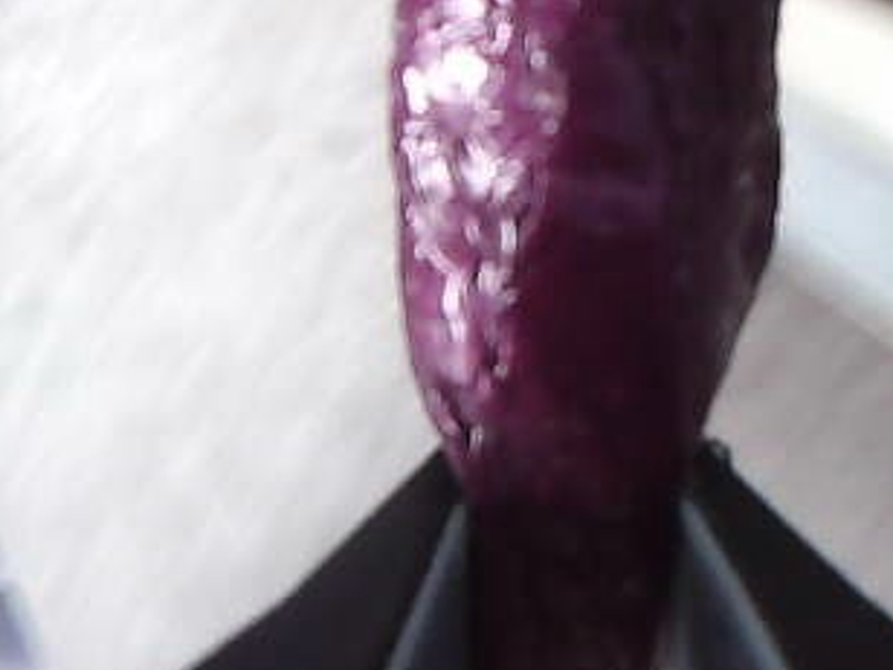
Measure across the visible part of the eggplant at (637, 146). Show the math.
Physical span ≈ 3.1 cm
Endpoints: (392, 146), (778, 146)
Span in the image = 778 - 392 = 386 px
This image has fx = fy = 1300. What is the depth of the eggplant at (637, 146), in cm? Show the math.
Distance = focal length × physical span / span in the image = 1300 × 3.1 / 386 = 10.4 cm
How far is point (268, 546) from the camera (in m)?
0.37
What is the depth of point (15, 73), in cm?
56.5
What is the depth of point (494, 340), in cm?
10.5
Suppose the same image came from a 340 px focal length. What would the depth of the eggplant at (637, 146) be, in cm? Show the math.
Distance = focal length × physical span / span in the image = 340 × 3.1 / 386 = 2.7 cm
